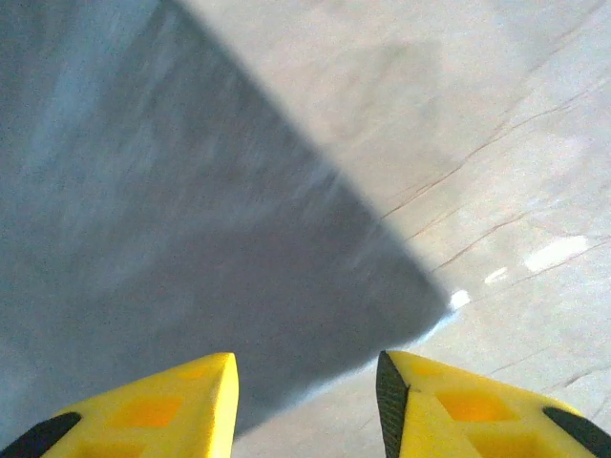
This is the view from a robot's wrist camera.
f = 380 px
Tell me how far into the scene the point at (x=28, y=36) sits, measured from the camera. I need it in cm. around 13.3cm
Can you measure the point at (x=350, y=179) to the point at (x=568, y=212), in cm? around 6.8cm
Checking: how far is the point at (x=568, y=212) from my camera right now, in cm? around 11.6cm
